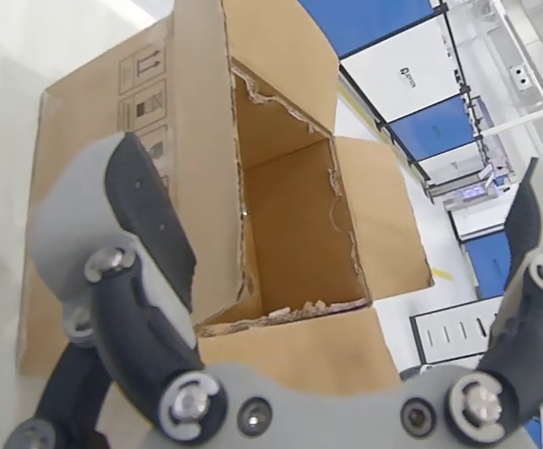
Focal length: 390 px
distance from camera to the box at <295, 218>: 54.6 centimeters
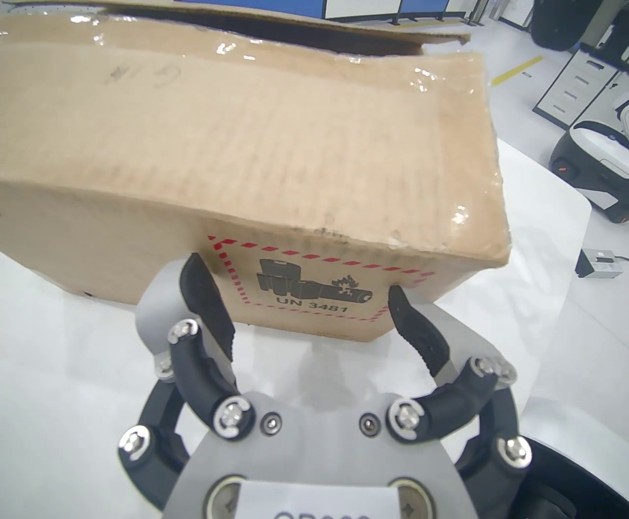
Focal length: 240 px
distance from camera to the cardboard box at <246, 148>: 9.0 centimeters
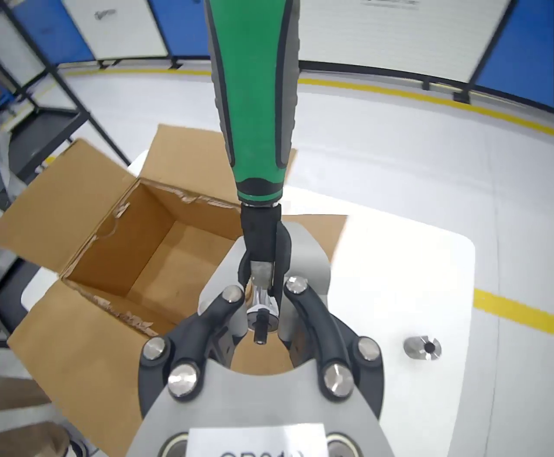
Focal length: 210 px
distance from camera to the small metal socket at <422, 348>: 32.3 centimeters
